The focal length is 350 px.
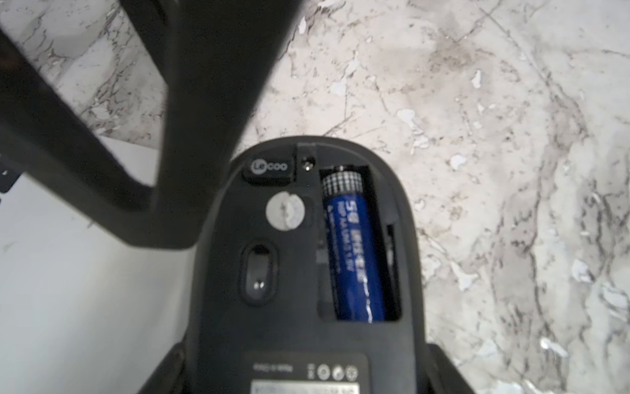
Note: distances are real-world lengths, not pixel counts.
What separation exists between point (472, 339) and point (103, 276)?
11.8cm

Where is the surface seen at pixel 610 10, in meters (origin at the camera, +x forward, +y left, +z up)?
(0.162, -0.138, 0.083)

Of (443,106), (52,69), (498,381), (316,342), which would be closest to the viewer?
(316,342)

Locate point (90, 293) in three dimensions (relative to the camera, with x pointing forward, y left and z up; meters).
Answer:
(0.115, 0.074, -0.029)

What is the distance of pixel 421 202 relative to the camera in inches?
5.07

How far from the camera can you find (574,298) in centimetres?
11.2

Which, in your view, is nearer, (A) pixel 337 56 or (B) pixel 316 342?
(B) pixel 316 342

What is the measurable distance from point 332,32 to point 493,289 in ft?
0.416

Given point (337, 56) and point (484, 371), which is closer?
point (484, 371)

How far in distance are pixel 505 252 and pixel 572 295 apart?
21mm

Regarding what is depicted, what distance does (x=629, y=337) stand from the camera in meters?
0.107

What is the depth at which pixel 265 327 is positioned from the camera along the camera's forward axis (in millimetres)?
81

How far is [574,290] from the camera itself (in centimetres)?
11.3

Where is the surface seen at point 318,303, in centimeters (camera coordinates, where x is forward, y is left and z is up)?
(8.4, -0.1, -2.3)

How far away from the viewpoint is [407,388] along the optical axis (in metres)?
0.079

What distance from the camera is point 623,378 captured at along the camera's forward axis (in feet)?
0.338

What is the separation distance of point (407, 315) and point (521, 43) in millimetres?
138

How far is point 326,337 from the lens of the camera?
0.080 metres

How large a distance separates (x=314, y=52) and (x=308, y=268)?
0.373ft

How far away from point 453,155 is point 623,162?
0.058 m

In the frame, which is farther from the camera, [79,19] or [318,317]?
[79,19]

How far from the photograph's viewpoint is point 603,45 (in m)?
0.153

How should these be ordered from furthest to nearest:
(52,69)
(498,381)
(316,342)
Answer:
(52,69), (498,381), (316,342)
